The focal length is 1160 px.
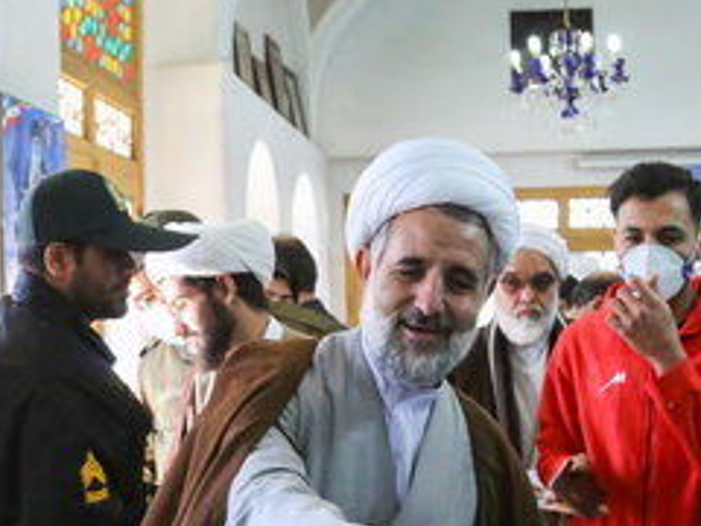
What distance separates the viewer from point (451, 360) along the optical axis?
142 cm

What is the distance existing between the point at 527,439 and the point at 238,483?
5.35ft

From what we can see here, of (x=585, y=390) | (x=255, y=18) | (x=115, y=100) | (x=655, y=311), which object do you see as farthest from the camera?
(x=255, y=18)

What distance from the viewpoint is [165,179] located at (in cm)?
828

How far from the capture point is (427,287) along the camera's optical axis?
1.40 metres

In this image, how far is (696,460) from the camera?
1905 mm

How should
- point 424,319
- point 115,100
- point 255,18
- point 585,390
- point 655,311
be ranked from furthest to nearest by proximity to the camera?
point 255,18 > point 115,100 > point 585,390 > point 655,311 > point 424,319

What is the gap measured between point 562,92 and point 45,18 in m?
5.60

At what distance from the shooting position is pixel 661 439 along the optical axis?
2.00 metres

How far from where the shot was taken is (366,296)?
149 cm

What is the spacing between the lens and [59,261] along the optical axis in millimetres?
2559

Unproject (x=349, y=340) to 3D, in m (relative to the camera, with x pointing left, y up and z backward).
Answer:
(0.00, -0.10, -1.54)

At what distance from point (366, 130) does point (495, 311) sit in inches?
408

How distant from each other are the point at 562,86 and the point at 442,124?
11.5 ft

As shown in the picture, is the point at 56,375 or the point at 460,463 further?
the point at 56,375

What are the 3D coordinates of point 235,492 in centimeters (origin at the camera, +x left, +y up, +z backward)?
(13, -27, -135)

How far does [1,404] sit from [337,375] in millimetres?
1207

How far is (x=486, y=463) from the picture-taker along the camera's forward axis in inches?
58.9

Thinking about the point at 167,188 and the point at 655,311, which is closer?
the point at 655,311

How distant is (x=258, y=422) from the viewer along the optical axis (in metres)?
1.41

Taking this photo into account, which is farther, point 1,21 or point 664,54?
point 664,54

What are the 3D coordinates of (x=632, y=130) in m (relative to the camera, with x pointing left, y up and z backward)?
(-3.18, 1.49, -12.98)

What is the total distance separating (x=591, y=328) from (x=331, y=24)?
11.0m
